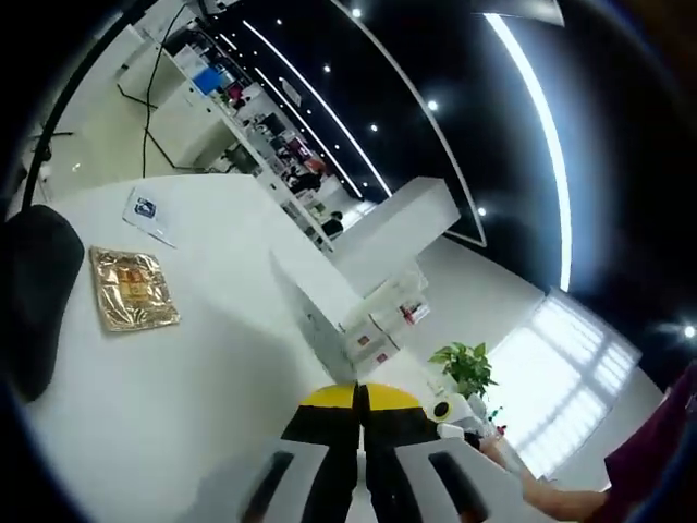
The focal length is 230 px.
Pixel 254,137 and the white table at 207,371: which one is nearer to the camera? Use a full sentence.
Measured from the camera, the closer of pixel 254,137 and the white table at 207,371 is the white table at 207,371.

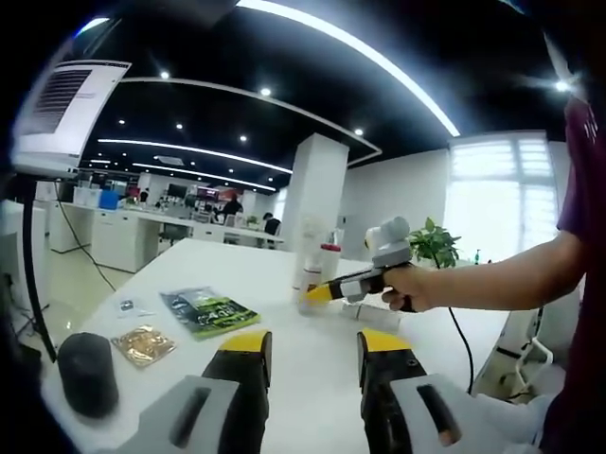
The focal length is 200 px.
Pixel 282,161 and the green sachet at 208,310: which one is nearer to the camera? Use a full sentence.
Measured from the camera, the closer of pixel 282,161 and the green sachet at 208,310 is the green sachet at 208,310.

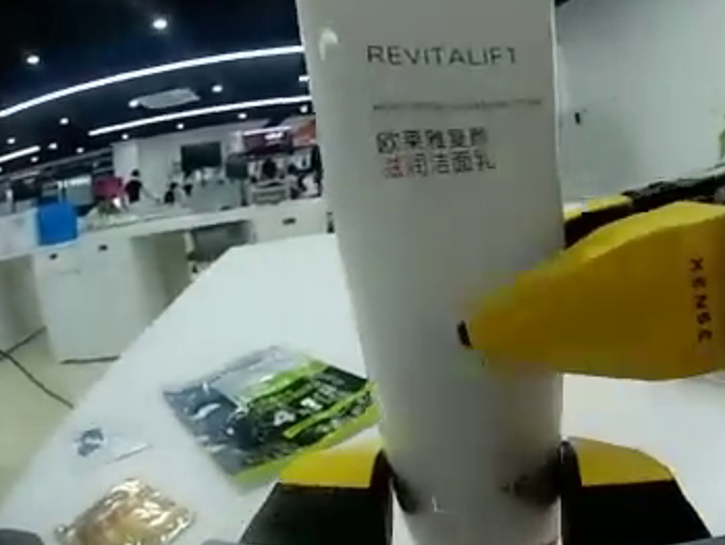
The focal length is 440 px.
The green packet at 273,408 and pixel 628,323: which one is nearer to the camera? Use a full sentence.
Measured from the camera, the closer of the green packet at 273,408 and pixel 628,323 is pixel 628,323.

